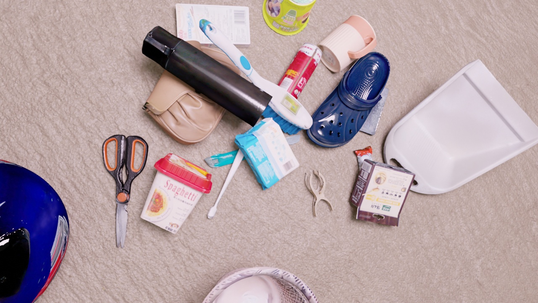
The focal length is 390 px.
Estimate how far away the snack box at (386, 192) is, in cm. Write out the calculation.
Endpoints: (390, 164), (370, 221)
True span ≈ 13.3 cm
Apparent span = √((390 - 370)² + (221 - 164)²) = 60 px
Depth = focal length · true span / apparent span = 390 · 13.3 / 60 = 86.5 cm
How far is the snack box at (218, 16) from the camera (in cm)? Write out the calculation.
Endpoints: (176, 24), (250, 27)
True span ≈ 16.0 cm
Apparent span = √((250 - 176)² + (27 - 24)²) = 74 px
Depth = focal length · true span / apparent span = 390 · 16.0 / 74 = 84.3 cm
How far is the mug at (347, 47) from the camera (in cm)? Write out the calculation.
Endpoints: (323, 64), (370, 25)
True span ≈ 13.5 cm
Apparent span = √((370 - 323)² + (64 - 25)²) = 61 px
Depth = focal length · true span / apparent span = 390 · 13.5 / 61 = 86.3 cm
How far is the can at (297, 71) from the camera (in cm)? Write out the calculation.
Endpoints: (316, 45), (287, 92)
True span ≈ 11.9 cm
Apparent span = √((316 - 287)² + (92 - 45)²) = 55 px
Depth = focal length · true span / apparent span = 390 · 11.9 / 55 = 84.4 cm
